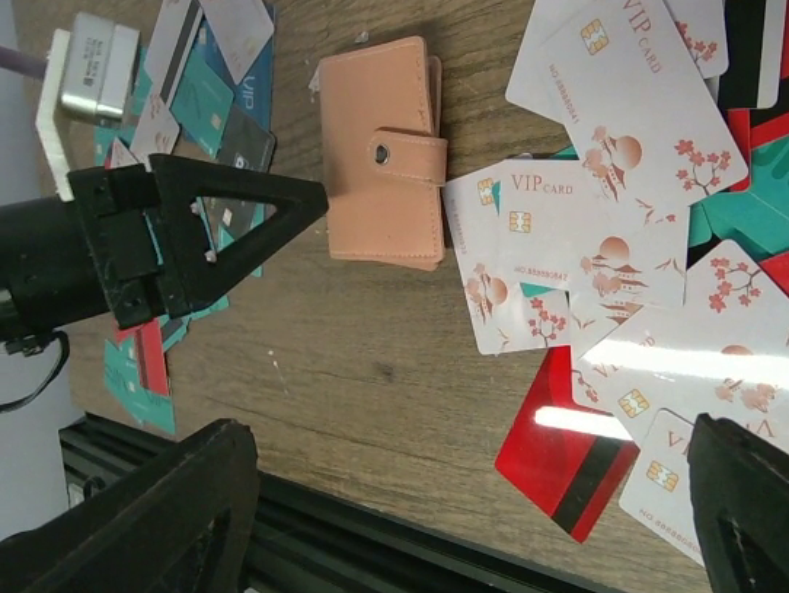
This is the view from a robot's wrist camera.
1. Tell me which is closer to the gripper: the card holder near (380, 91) or the white VIP card near (642, 117).
white VIP card
2. If we only count the gripper's forward direction, how far is the red card near (571, 469) from the fingertips, in inches? Round it. Leave out the unit.
5
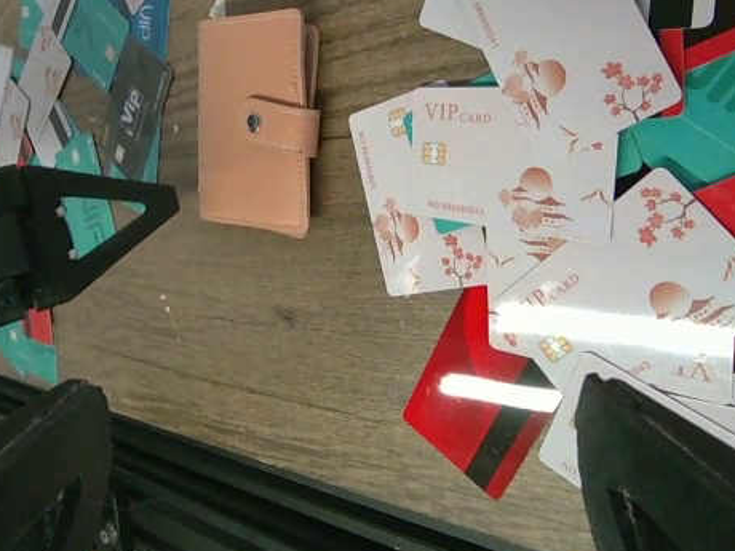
3. Tell me which is closer to the gripper: the white VIP card near (660, 299) or the red card near (486, 438).
white VIP card
4. If we only count the gripper's forward direction, how far is the card holder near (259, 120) from the fingertips, in inches? Round it. Leave out the unit.
8
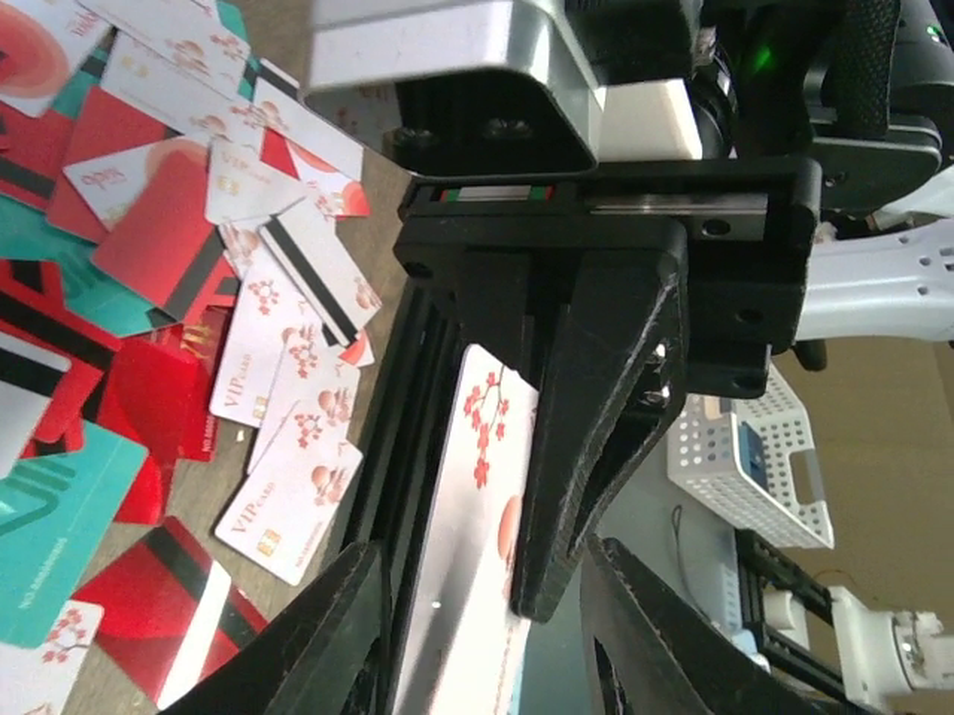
5. If we only count the gripper's forward direction, how far is the white card near (38, 677) from the fingertips, in inches? Round it. Leave out the unit.
3
